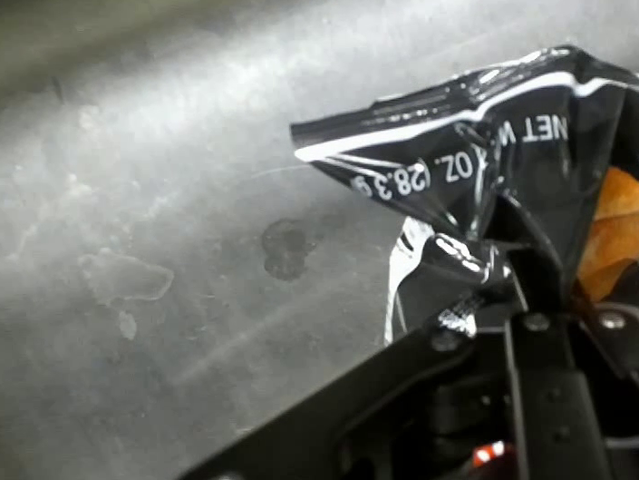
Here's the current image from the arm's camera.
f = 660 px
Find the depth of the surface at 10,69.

~10 in

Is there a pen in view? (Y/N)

N

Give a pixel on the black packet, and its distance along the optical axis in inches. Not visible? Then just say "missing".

538,164, 5 in

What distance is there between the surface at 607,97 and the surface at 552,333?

~2 in

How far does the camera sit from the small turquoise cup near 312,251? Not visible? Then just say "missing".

missing

